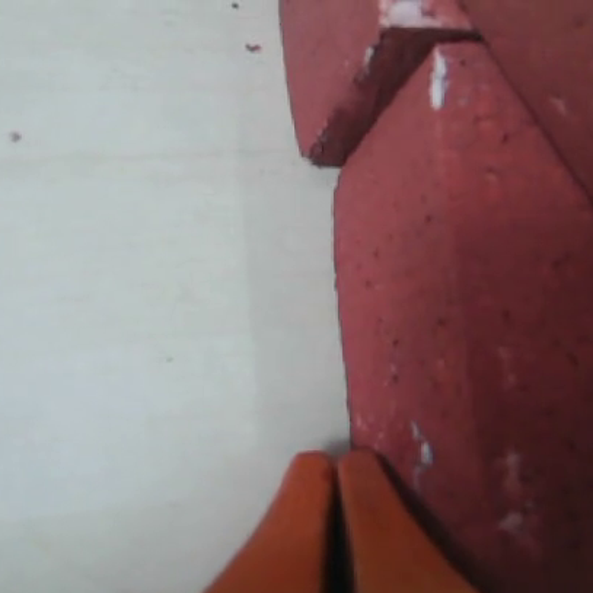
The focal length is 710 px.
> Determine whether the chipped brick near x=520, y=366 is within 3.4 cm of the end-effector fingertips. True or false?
False.
